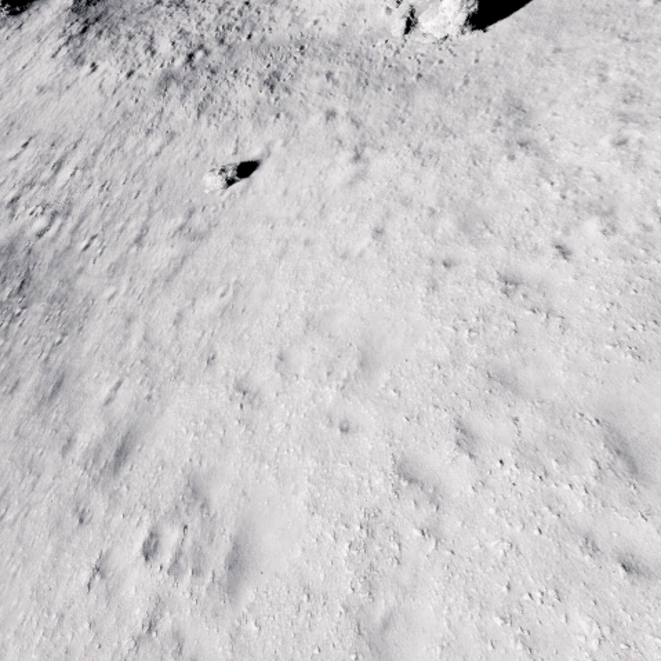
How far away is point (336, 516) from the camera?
286 inches

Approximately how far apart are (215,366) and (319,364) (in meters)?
2.78

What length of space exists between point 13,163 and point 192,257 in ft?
59.0

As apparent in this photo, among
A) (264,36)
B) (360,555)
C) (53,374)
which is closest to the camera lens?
(360,555)

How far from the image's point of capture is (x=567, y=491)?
618cm

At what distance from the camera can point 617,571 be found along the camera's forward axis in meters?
5.52

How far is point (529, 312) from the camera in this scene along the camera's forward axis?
26.4 feet

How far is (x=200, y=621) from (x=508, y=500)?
5.01 metres

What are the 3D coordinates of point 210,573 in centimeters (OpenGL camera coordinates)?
(-201, -398, -752)

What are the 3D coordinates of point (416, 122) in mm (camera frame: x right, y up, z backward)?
(2649, 6573, -13582)

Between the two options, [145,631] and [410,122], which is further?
[410,122]

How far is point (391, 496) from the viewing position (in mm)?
7081

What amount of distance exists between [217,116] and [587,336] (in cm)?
1802

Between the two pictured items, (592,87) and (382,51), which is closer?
(592,87)

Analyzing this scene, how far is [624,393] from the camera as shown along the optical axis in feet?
21.7

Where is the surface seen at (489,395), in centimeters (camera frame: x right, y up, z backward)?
(252, -101, -741)

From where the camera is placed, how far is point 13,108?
90.9 ft

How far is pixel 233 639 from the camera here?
6.79m

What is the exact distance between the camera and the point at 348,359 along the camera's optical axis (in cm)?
909

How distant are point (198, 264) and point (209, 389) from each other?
5.03m

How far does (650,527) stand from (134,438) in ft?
30.8

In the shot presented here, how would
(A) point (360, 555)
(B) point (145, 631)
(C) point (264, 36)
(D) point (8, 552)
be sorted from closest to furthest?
(A) point (360, 555), (B) point (145, 631), (D) point (8, 552), (C) point (264, 36)
